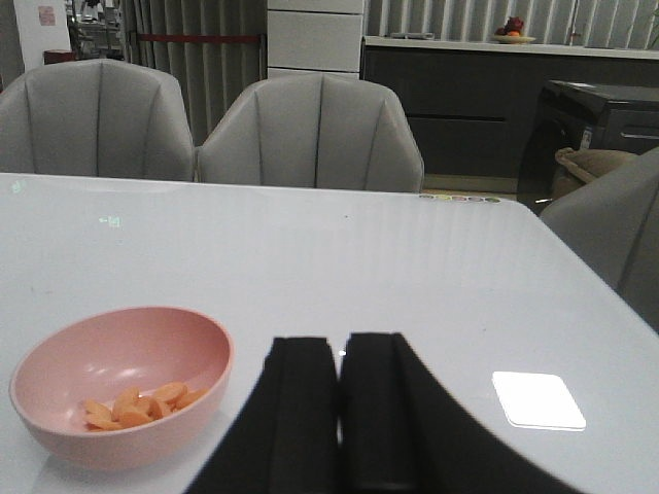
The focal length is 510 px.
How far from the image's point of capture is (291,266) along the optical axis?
1.988 ft

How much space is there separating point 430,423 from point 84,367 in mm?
348

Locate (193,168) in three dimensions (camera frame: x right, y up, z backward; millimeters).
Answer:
(-283, 142, -1080)

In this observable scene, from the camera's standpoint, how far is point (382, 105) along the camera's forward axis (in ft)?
3.67

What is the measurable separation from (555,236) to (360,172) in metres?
0.50

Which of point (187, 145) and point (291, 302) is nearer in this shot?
point (291, 302)

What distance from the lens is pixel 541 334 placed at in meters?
0.49

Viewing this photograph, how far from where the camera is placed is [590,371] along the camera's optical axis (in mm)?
445

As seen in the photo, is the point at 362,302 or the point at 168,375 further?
the point at 362,302

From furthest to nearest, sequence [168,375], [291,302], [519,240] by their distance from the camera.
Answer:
[519,240] > [291,302] > [168,375]

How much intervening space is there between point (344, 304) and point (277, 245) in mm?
165

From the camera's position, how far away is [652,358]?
46.6 cm

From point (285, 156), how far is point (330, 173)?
10.9cm

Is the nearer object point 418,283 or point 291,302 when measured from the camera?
point 291,302

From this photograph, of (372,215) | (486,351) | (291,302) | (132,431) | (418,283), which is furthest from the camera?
(372,215)

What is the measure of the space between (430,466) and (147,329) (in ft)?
1.16

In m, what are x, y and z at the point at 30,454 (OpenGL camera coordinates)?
(-0.191, -0.142, -0.330)

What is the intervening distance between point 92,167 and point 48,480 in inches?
39.18

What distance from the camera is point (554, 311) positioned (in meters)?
0.54

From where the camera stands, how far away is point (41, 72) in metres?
1.14

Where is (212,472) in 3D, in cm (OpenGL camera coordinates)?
(-1.6, -3.4, -7.2)

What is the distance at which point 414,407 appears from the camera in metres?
0.09

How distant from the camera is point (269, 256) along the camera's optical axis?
2.057 ft
